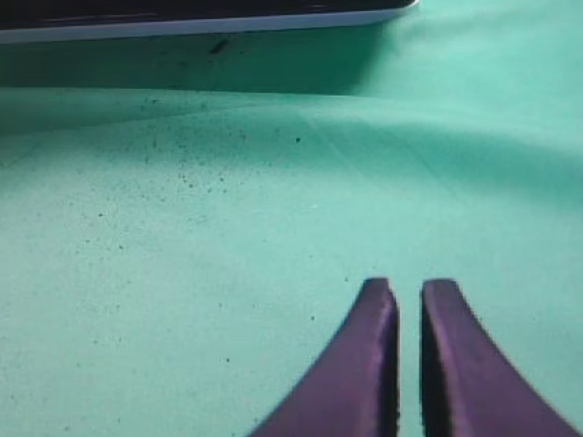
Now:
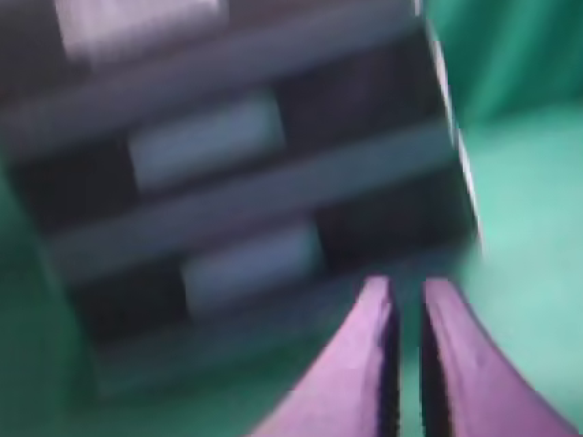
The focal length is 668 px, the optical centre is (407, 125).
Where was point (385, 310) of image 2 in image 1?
on the gripper
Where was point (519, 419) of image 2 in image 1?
on the gripper
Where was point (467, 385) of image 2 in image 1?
on the gripper
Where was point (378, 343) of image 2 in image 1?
on the gripper
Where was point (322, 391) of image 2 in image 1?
on the gripper
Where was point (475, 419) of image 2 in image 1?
on the gripper
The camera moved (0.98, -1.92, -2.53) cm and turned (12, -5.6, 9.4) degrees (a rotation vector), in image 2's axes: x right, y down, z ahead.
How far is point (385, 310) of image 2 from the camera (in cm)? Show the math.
In image 1: it moves with the camera, so can't triangulate
Depth ~ 10.0 cm
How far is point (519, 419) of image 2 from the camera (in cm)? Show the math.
In image 1: it moves with the camera, so can't triangulate
Depth ~ 7.3 cm
